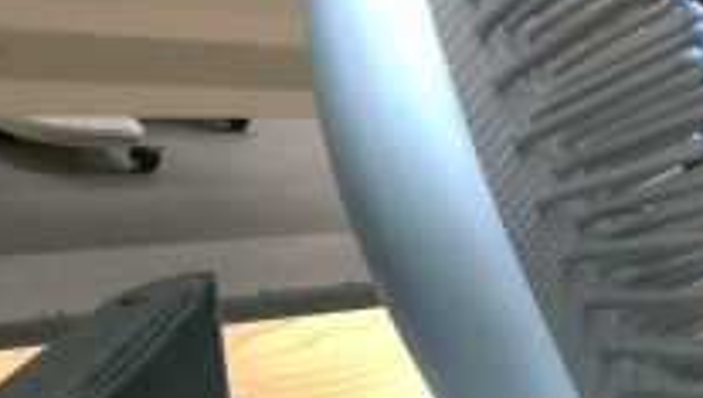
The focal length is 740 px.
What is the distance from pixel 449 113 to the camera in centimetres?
6.3

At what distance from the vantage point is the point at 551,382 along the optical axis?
67 mm

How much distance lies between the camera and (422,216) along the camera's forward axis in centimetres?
6.2

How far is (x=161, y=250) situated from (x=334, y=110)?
1.513m

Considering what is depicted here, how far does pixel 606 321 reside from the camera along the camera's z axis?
6.3 centimetres

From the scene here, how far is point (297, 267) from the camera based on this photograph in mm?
1519

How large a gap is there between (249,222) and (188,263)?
7.99 inches

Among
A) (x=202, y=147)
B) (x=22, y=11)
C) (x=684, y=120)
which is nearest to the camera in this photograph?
(x=684, y=120)

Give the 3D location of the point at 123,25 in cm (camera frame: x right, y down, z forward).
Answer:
(-33.6, -26.0, 122.7)

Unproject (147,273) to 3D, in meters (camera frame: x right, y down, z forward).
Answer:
(-0.369, 0.142, 1.455)

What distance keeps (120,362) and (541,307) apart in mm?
41

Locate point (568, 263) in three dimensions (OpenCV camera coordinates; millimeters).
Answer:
(18, 5, 61)

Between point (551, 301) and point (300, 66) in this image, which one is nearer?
point (551, 301)

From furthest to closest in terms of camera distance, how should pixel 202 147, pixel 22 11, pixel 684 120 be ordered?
pixel 202 147 > pixel 22 11 > pixel 684 120

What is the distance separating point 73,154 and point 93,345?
74.23 inches

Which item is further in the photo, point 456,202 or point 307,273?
point 307,273

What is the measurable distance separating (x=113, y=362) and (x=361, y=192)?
0.030 meters

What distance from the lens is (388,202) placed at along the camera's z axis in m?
0.063

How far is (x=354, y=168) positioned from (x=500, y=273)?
0.051ft

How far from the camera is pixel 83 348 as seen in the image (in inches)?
3.03

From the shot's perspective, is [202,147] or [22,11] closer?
[22,11]

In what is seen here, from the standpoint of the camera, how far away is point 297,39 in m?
1.307

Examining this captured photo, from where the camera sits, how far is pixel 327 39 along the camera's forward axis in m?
0.067
